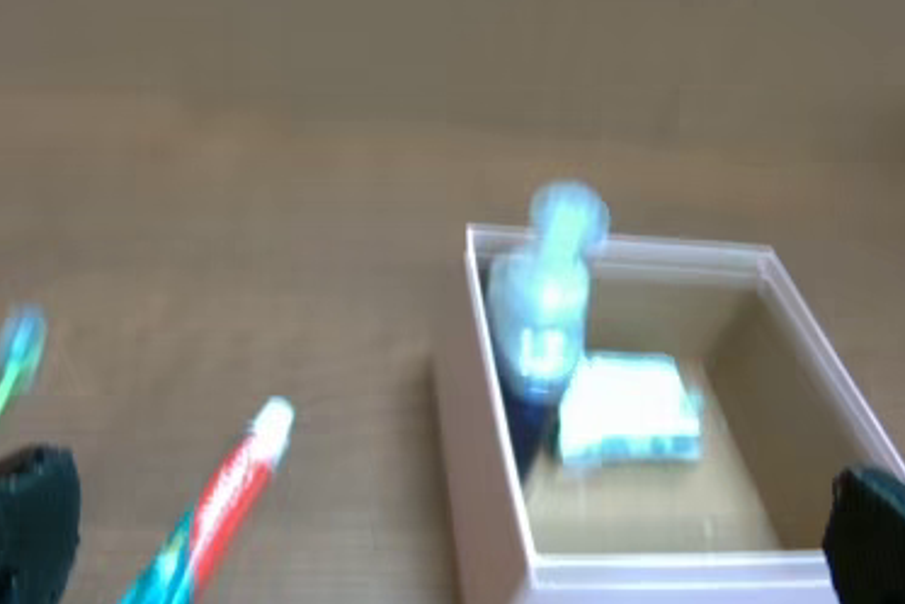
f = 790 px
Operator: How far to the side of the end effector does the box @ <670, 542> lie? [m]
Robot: It comes to 0.118m right.
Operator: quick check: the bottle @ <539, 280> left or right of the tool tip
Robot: I'm going with right.
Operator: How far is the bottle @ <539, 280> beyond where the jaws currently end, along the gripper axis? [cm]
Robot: Estimated 24.0cm.
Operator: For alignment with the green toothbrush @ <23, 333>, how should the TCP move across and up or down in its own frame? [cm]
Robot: You'd move 24.0cm left and 18.2cm down.
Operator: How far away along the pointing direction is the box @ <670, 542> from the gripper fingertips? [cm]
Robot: 22.7cm more.
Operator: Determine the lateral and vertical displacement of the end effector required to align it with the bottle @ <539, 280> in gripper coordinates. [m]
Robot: Move the gripper 0.041m right and 0.114m down.
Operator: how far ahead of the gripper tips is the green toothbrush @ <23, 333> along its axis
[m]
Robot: Approximately 0.295m.
